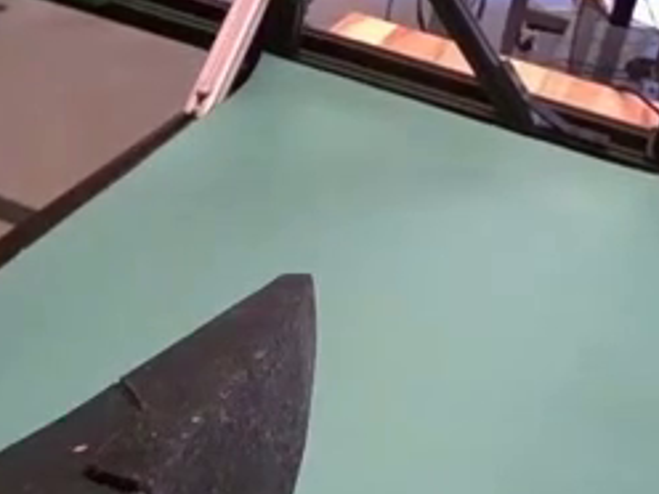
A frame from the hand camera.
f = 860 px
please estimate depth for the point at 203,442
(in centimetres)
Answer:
7.2 cm or so.
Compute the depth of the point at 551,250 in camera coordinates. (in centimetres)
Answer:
Approximately 58.1 cm.
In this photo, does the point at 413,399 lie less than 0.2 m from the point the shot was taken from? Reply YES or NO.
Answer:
NO
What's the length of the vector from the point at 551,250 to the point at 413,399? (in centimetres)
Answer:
Roughly 18.3 cm in a straight line.
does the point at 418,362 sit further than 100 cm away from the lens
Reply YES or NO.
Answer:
NO
